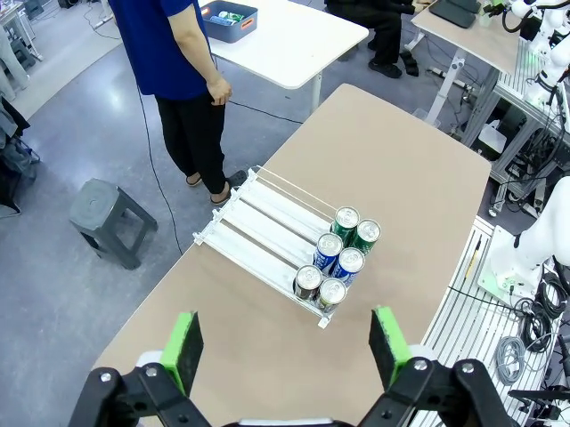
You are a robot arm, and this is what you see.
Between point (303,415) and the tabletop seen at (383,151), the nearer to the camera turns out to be point (303,415).
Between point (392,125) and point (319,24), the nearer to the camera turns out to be point (392,125).
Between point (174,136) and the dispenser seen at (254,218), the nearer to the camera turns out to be the dispenser seen at (254,218).
